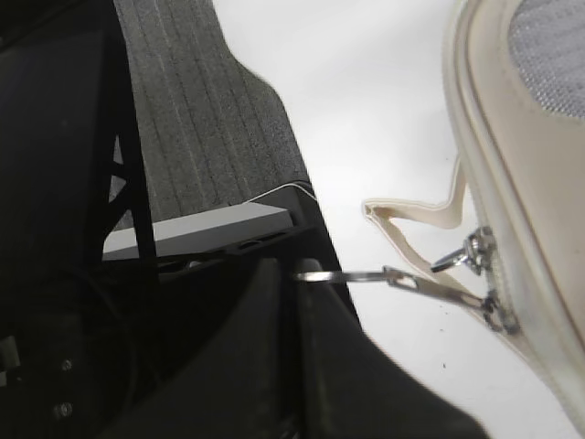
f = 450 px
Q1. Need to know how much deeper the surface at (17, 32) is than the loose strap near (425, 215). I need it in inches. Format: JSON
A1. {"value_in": 5.7}

